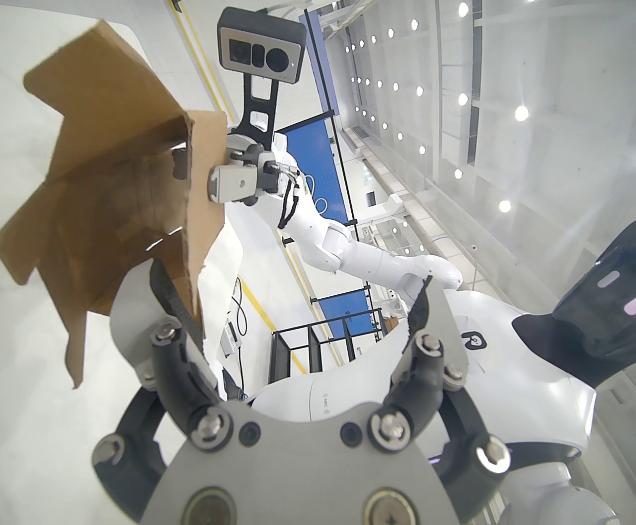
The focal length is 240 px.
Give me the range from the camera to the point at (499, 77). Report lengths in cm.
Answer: 290.3
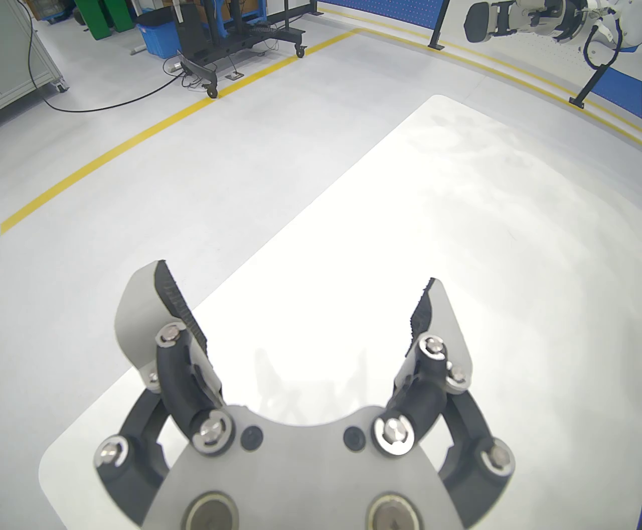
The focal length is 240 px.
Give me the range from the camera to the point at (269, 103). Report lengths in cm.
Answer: 167.0
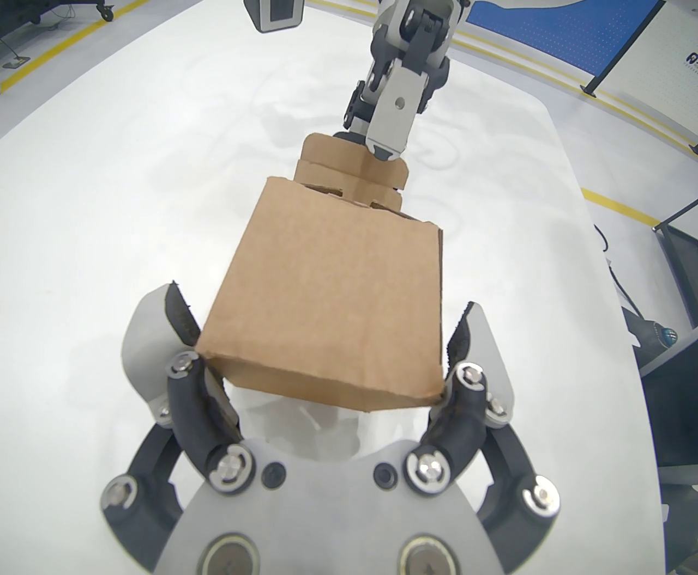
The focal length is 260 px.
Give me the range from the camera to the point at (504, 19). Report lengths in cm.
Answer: 201.8
